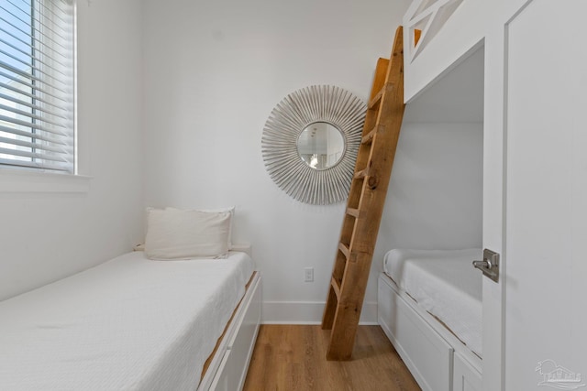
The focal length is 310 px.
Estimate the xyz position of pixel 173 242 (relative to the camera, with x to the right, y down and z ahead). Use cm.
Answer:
(-80, 31, 207)

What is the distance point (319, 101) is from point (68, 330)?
208 centimetres

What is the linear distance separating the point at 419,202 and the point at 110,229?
227cm

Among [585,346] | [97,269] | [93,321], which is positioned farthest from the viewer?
[97,269]

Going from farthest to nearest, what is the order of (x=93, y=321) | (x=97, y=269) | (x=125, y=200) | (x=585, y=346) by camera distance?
(x=125, y=200) > (x=97, y=269) > (x=93, y=321) > (x=585, y=346)

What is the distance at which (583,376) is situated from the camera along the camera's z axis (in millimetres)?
616

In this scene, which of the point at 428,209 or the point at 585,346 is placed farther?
the point at 428,209

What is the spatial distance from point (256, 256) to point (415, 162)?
1.48 m

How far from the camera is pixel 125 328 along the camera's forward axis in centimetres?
101

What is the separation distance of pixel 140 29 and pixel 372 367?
2969 millimetres

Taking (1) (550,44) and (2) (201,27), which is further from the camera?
(2) (201,27)

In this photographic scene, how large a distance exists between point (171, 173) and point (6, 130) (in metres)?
1.19

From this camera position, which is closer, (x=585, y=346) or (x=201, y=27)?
(x=585, y=346)

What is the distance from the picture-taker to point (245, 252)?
7.77 ft

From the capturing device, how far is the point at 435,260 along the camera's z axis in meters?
2.01

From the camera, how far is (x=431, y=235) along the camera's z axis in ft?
8.18

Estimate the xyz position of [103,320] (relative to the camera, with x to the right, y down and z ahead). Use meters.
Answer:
(-0.65, 0.43, 1.07)

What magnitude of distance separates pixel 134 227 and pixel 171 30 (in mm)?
1591

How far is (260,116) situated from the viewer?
249cm

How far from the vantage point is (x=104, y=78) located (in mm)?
2012

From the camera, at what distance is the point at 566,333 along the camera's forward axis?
2.16ft

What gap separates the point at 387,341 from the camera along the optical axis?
7.29 feet

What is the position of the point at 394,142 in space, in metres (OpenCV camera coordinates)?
(0.59, -0.31, 1.82)
